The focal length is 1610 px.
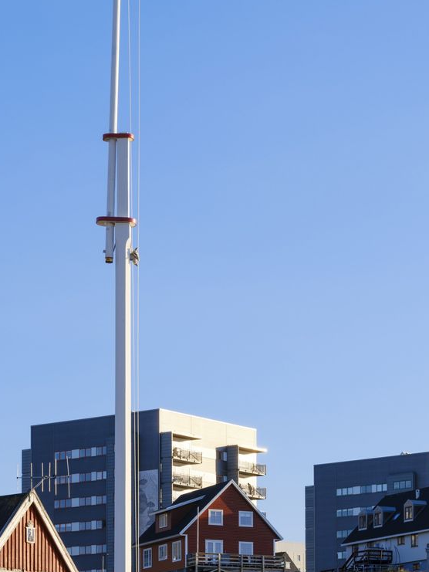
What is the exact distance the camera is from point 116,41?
844 inches

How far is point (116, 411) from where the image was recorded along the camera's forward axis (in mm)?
21455

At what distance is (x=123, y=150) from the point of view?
2152 cm

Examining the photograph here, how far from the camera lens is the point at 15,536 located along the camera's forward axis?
37.9m

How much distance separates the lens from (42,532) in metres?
38.8

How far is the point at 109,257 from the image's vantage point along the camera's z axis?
70.5ft

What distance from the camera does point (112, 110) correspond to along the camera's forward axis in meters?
21.6
